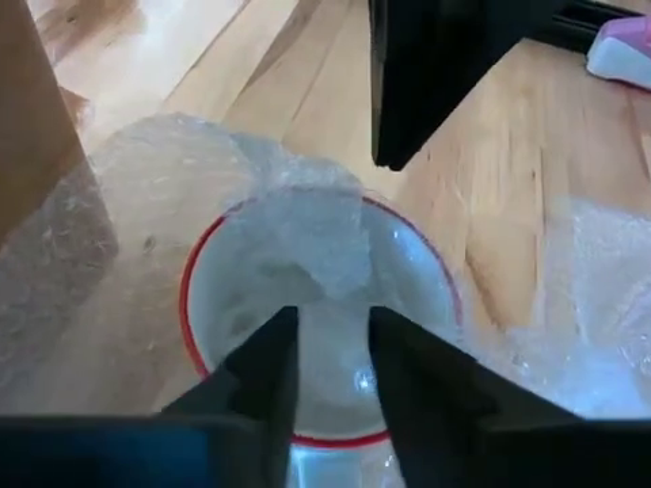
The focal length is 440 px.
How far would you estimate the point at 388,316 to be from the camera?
9.9 centimetres

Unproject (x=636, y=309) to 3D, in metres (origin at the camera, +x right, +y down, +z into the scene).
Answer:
(0.199, 0.042, 0.293)

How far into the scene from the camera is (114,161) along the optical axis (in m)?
0.284

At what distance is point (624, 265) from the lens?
31.3cm

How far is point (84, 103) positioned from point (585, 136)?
1.340 ft

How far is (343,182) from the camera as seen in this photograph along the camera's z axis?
12.20 inches

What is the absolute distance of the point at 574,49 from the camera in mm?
469

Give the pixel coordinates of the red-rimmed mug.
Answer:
[319,319]

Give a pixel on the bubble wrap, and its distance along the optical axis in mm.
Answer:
(61, 298), 218 mm

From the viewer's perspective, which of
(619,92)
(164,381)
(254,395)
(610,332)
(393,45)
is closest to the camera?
(254,395)

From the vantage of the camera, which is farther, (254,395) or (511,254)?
(511,254)

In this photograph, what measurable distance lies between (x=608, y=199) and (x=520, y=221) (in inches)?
3.38

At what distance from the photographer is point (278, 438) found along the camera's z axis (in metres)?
0.068

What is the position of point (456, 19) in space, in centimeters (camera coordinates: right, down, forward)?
(3.7, -6.5, 12.9)

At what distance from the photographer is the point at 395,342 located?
0.086 m

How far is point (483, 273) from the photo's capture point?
28.7 centimetres

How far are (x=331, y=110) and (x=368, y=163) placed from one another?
0.062 metres

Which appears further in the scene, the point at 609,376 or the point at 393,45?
the point at 609,376

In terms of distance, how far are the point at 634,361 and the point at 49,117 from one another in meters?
0.331
